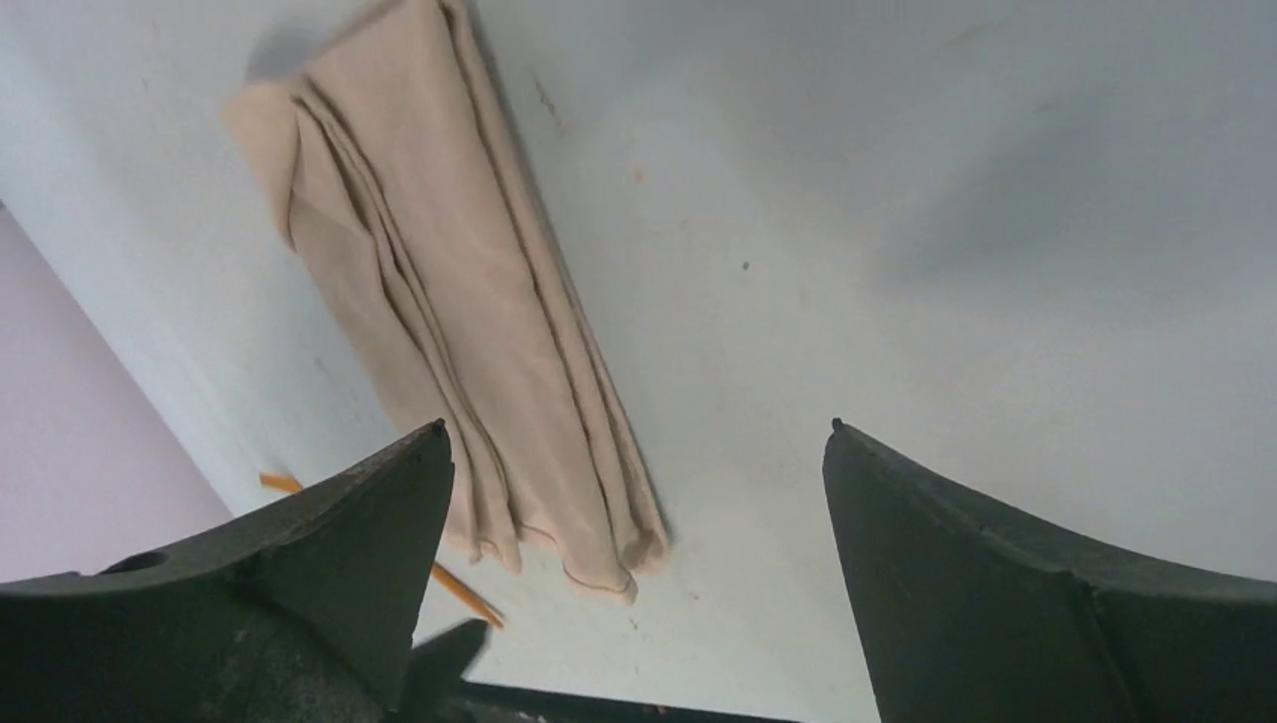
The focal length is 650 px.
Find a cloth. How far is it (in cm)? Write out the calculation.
Location: (374, 136)
Opposite edges: (332, 41), (604, 592)
Size in pixels = sqrt((604 - 332)**2 + (592 - 41)**2) = 614 px
Actual size ~ 25.9 cm
Depth = focal length * actual size / size in pixels = 650 * 25.9 / 614 = 27.4 cm
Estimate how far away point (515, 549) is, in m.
0.35
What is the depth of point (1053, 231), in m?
0.14
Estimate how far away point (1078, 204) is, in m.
0.14
